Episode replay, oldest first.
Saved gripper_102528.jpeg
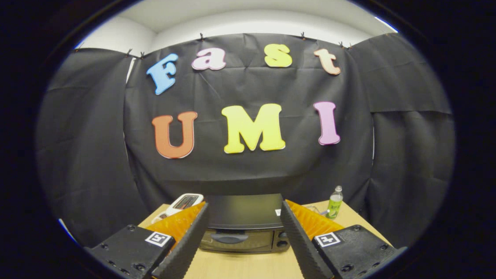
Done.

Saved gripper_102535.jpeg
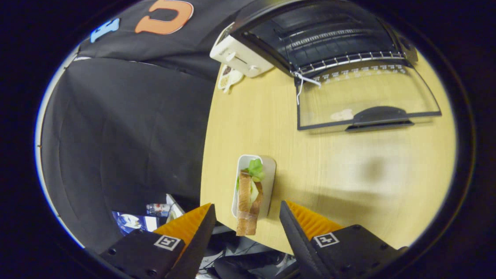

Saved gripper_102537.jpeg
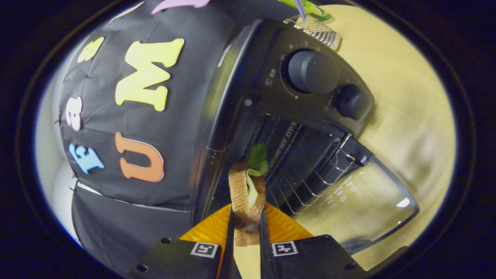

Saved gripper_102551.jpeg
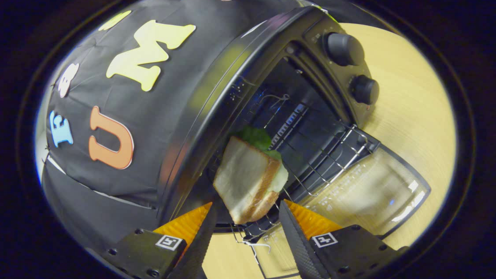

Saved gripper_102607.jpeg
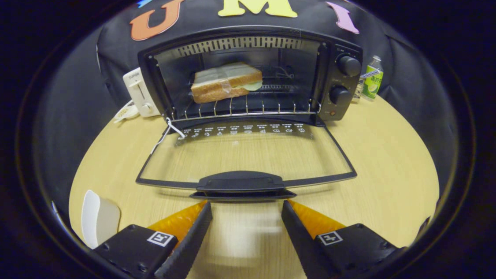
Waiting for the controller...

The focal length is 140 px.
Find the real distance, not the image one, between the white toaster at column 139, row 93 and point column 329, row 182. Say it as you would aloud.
Thirty-nine centimetres.
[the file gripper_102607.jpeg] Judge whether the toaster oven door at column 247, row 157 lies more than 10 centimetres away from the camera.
Yes.
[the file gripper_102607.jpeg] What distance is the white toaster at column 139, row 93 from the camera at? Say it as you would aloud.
Twenty-four centimetres.
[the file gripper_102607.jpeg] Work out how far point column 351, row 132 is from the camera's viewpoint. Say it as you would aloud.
Twenty-three centimetres.
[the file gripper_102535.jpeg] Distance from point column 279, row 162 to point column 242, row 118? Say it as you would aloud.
Eighteen centimetres.
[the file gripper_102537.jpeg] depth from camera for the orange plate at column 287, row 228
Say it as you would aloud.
Eight centimetres.
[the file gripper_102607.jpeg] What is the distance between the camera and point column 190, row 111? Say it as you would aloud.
Twenty-three centimetres.
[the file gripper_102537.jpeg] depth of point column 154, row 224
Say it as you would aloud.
Fifty-nine centimetres.
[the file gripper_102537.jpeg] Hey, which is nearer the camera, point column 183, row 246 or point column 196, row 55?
Point column 183, row 246.
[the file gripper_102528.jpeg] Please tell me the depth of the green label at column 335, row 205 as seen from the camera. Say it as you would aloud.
Forty-three centimetres.
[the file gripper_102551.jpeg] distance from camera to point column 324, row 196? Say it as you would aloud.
Seventeen centimetres.
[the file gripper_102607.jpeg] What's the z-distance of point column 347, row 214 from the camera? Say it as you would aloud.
Eleven centimetres.
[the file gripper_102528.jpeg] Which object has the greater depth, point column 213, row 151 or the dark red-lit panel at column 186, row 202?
Point column 213, row 151.
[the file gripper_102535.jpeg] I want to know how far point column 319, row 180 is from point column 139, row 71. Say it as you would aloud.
Ninety-seven centimetres.
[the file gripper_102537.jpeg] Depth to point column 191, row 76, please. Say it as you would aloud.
Forty-three centimetres.
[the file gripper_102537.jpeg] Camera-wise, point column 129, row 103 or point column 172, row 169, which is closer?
Point column 129, row 103.
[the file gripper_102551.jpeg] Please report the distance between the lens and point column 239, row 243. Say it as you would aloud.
Twenty-four centimetres.
